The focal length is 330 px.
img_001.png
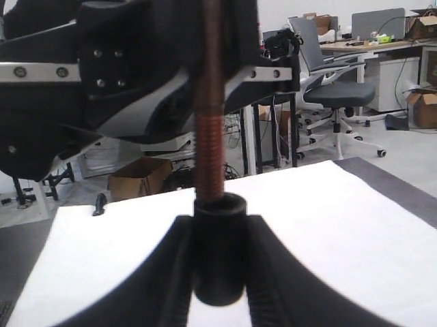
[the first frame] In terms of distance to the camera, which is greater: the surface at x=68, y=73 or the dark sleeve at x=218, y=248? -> The surface at x=68, y=73.
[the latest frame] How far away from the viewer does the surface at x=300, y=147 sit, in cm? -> 278 cm.
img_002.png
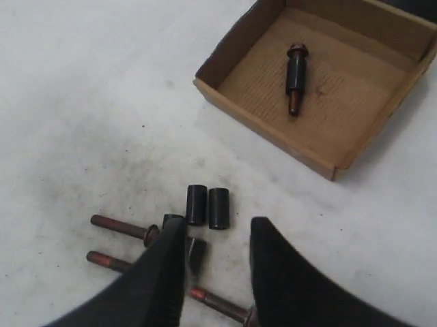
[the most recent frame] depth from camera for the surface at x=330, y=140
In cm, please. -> 30 cm.
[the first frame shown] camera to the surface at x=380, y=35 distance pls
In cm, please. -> 337 cm.
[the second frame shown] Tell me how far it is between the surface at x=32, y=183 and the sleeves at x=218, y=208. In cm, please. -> 21 cm.
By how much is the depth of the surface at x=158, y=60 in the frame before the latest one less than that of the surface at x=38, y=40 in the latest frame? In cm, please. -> 34 cm.
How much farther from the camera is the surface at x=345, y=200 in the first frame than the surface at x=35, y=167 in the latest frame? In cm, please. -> 25 cm.
